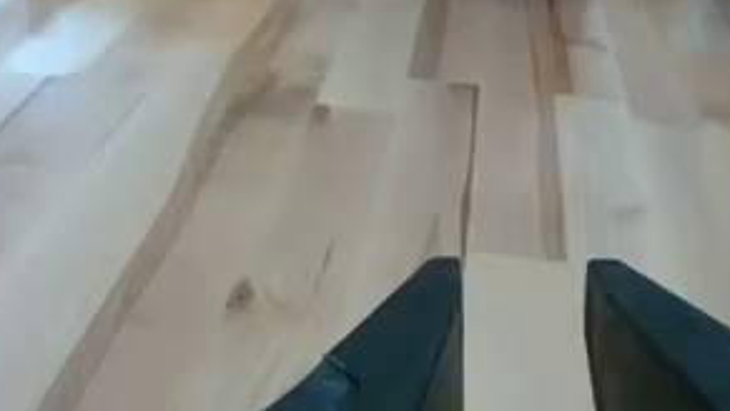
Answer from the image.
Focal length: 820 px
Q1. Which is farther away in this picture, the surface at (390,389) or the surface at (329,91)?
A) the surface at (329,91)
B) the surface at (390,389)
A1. A) the surface at (329,91)

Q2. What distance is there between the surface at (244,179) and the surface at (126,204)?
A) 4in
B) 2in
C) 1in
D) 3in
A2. B) 2in

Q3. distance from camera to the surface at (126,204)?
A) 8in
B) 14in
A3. B) 14in

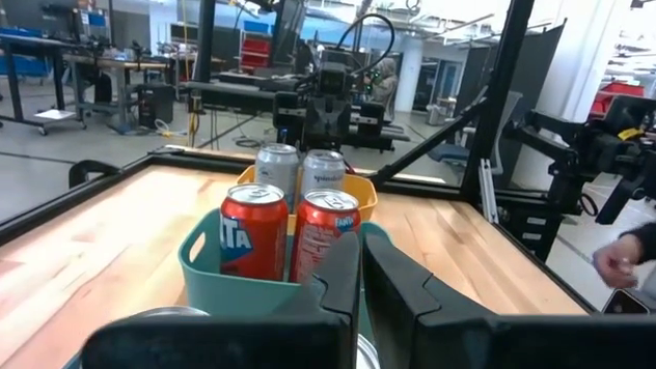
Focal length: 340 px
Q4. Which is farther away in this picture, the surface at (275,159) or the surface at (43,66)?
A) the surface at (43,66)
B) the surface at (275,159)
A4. A) the surface at (43,66)

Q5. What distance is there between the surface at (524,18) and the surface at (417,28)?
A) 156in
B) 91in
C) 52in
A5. A) 156in

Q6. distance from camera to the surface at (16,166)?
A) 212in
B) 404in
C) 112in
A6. C) 112in

